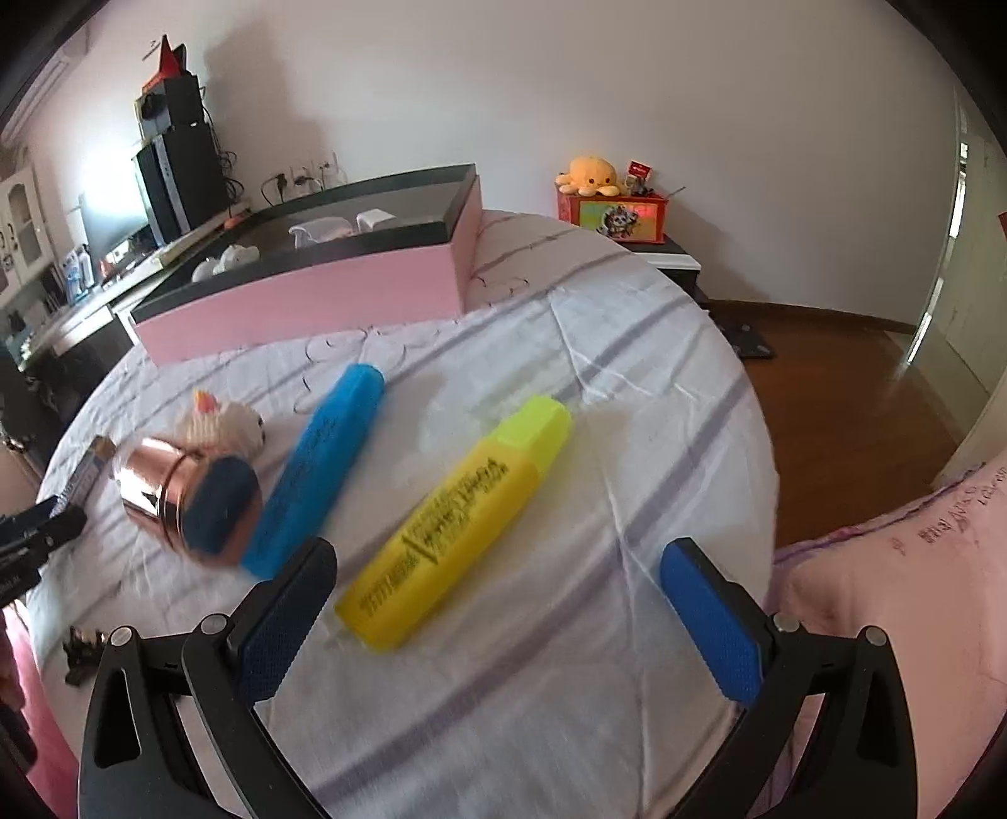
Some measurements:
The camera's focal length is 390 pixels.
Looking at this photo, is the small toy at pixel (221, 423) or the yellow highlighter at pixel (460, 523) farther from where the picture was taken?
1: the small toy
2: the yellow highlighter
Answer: 1
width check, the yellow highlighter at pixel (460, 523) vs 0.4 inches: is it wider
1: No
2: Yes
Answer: 2
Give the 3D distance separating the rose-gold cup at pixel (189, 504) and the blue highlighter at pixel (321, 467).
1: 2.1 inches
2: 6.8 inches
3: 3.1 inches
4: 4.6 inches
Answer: 1
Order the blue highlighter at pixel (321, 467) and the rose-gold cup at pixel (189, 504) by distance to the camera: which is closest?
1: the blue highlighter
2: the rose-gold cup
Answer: 2
